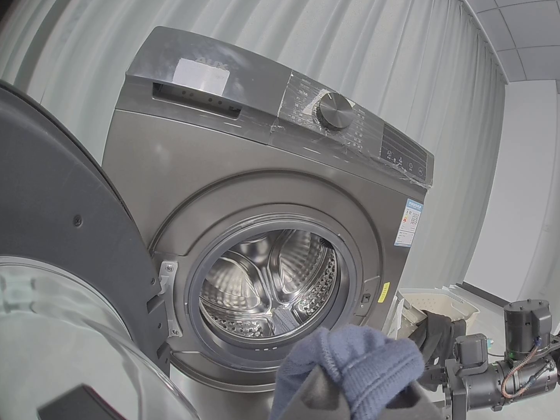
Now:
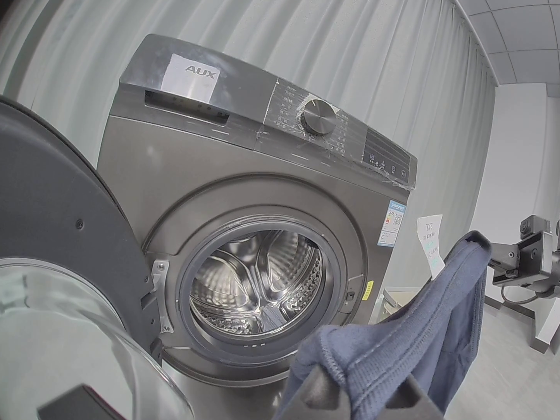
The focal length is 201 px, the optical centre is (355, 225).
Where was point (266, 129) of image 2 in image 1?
[281, 123]
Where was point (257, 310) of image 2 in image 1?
[268, 312]
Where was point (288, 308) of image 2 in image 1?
[301, 311]
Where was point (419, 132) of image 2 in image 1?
[430, 131]
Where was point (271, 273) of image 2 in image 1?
[283, 274]
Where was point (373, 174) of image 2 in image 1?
[390, 171]
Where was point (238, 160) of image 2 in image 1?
[251, 155]
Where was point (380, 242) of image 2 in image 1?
[397, 242]
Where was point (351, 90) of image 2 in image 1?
[361, 88]
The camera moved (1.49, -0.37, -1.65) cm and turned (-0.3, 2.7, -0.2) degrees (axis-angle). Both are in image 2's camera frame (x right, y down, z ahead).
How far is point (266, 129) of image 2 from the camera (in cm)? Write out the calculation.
Same point in image 1: (281, 123)
Lens distortion: too large to triangulate
Depth ≈ 26.2 cm
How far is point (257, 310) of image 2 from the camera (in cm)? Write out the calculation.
Same point in image 1: (268, 312)
Lens distortion: too large to triangulate
Depth ≈ 63.4 cm
